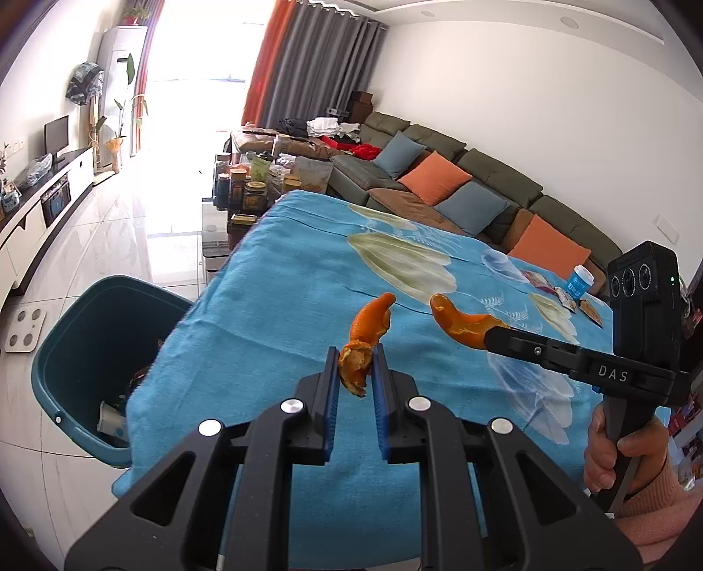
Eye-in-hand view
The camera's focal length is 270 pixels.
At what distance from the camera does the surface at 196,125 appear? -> Approx. 276.2 centimetres.
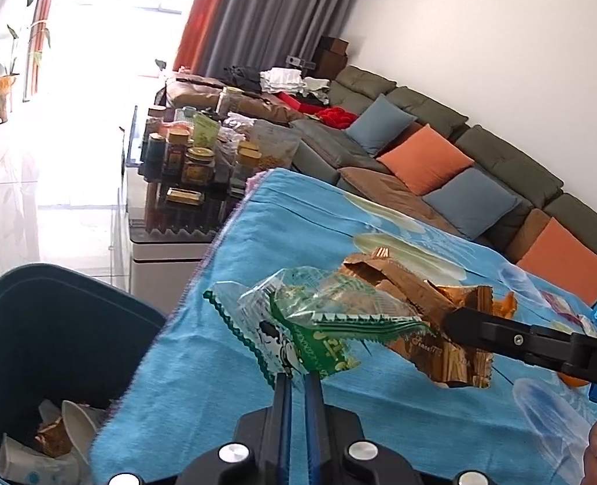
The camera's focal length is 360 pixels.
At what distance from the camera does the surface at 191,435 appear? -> Approx. 14.3 centimetres.
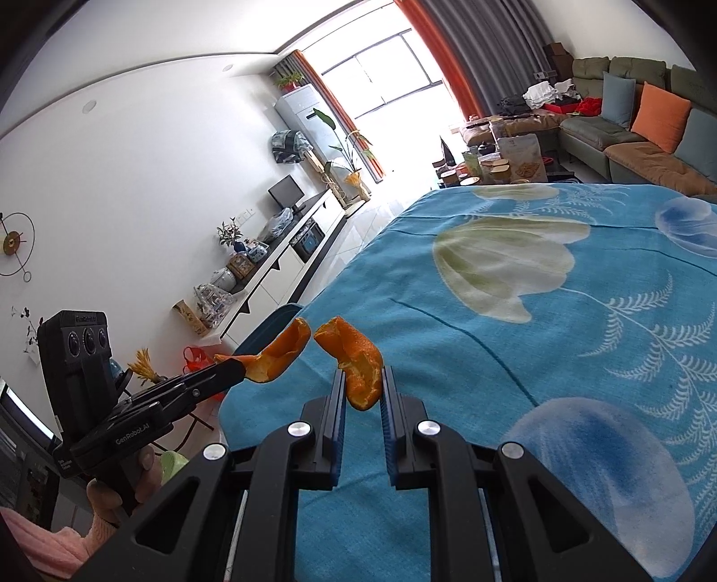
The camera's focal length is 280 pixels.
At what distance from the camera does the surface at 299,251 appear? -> Approx. 222.0 centimetres.
